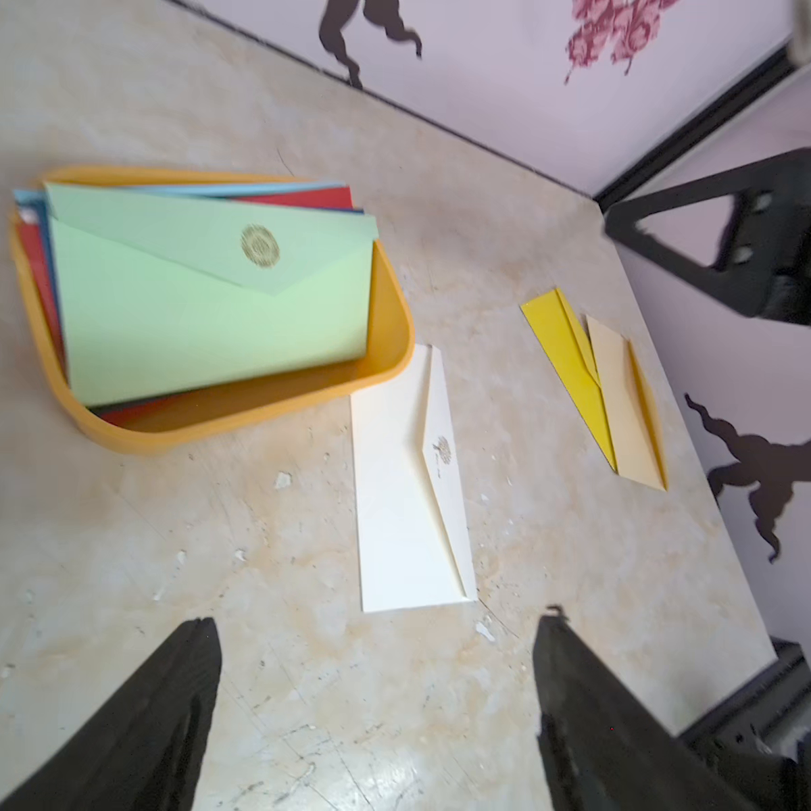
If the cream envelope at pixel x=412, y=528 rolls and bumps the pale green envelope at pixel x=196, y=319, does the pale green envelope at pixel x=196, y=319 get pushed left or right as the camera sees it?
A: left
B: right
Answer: A: left
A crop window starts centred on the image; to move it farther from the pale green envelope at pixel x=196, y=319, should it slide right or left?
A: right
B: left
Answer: A: right
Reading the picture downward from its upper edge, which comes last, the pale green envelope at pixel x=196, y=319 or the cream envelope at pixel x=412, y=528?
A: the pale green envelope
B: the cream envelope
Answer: B: the cream envelope
